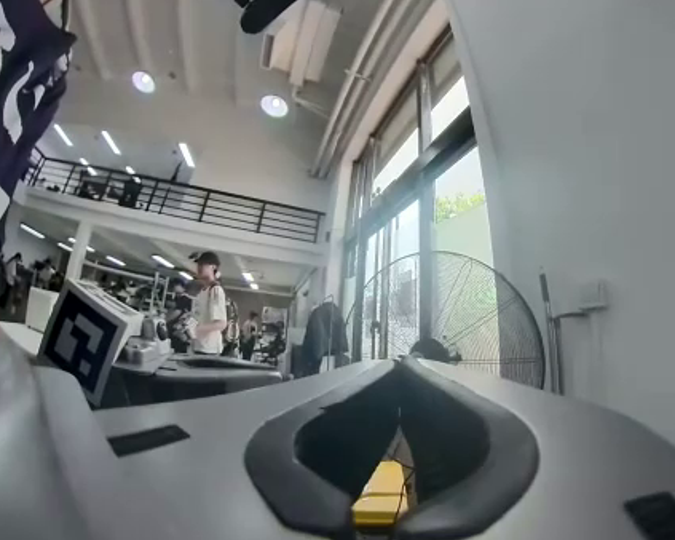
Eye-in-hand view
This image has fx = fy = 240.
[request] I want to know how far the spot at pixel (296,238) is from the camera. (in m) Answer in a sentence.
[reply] In camera coordinates, the spot at pixel (296,238) has a depth of 5.288 metres.
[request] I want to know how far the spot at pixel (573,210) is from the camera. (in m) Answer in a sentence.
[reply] In camera coordinates, the spot at pixel (573,210) has a depth of 0.544 metres.
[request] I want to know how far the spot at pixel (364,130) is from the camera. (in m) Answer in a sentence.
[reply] In camera coordinates, the spot at pixel (364,130) has a depth of 4.003 metres.
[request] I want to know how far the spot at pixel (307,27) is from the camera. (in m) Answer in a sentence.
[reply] In camera coordinates, the spot at pixel (307,27) has a depth of 2.806 metres.
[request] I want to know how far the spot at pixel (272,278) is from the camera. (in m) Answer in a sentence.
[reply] In camera coordinates, the spot at pixel (272,278) has a depth of 5.722 metres.
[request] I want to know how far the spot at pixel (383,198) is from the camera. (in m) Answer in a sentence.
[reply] In camera coordinates, the spot at pixel (383,198) has a depth of 2.854 metres.
